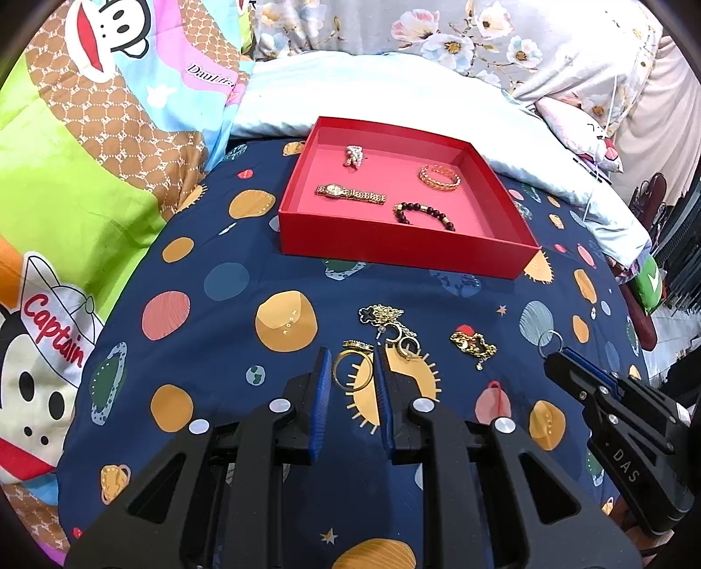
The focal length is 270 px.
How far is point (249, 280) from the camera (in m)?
0.21
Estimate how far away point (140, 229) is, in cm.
21.8
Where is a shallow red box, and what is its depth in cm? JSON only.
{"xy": [408, 254], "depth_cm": 22.6}
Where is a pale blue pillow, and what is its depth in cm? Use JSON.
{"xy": [394, 92], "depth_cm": 52.7}
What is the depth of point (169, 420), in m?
0.14
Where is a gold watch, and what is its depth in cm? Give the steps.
Pixel: (351, 193)
Opposite edges: (315, 189), (385, 198)
Size in pixels = sqrt((385 - 315)^2 + (198 - 189)^2) = 71 px
True size: about 8.0 cm
Distance from the camera = focal length * true size / size in pixels = 270 * 8.0 / 71 = 30.4 cm
